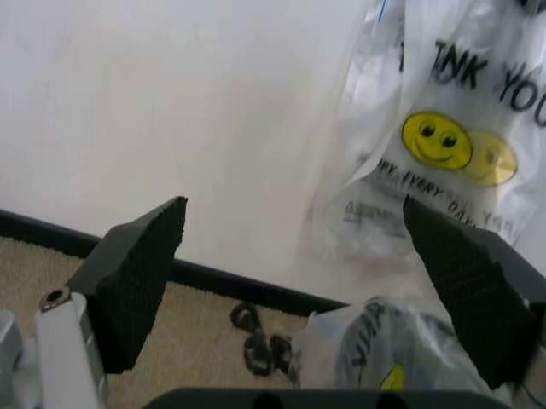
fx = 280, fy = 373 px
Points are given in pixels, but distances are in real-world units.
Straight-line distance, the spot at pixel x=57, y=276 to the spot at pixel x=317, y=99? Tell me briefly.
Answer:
54.5 centimeters
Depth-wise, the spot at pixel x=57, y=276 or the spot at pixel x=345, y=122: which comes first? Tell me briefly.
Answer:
That's the spot at pixel x=345, y=122.
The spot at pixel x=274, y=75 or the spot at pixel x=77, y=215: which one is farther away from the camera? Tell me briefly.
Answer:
The spot at pixel x=77, y=215 is further.
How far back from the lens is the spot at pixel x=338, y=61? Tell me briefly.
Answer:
40.8 centimeters.
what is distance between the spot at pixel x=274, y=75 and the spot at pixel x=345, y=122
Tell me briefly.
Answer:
roughly 12.0 centimeters
